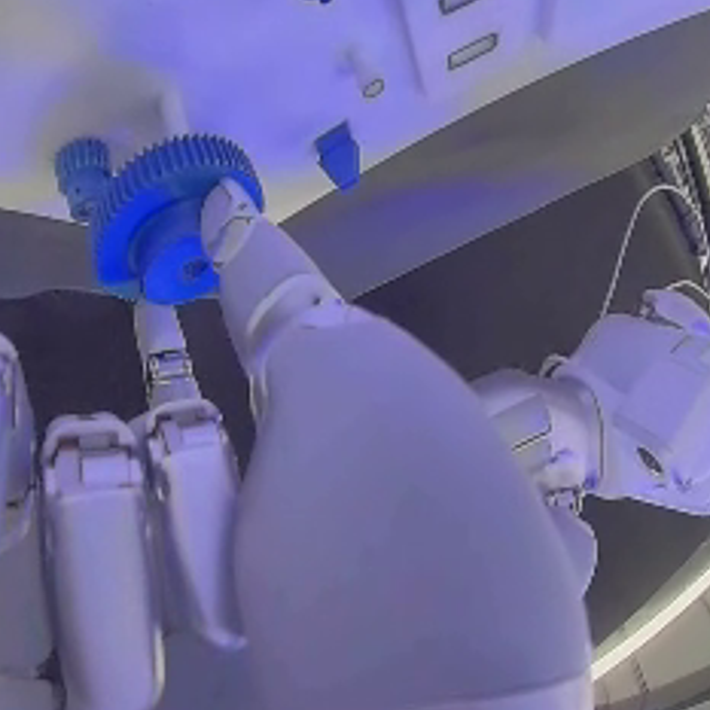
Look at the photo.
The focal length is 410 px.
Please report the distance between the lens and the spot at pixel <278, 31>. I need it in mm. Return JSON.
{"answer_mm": 129}
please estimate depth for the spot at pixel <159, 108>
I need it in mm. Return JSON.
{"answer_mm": 135}
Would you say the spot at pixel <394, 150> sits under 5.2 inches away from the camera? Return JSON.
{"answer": false}
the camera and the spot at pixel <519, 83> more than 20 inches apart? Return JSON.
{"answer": false}
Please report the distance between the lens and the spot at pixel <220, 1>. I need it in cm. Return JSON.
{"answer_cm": 10.6}
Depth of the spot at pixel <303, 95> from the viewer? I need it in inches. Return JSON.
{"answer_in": 6.7}
